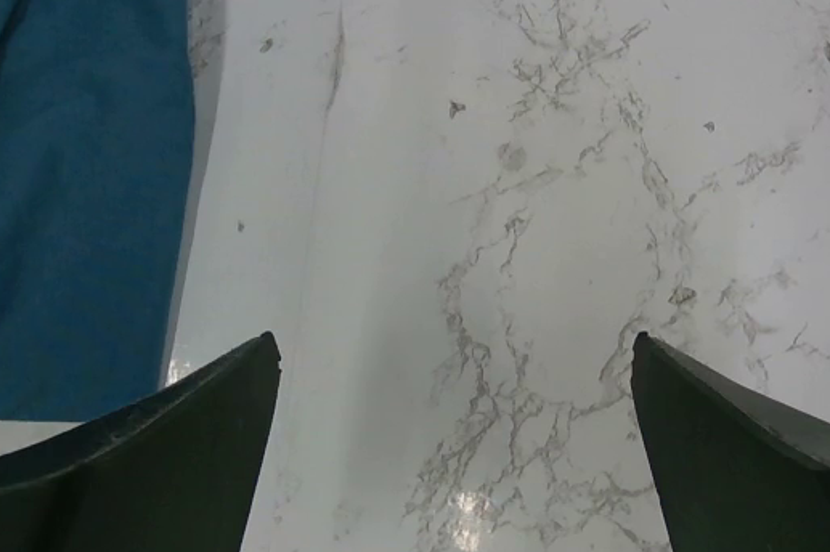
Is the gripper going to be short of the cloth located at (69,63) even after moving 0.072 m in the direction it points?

Yes

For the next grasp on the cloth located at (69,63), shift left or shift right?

Left

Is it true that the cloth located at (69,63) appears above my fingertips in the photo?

Yes

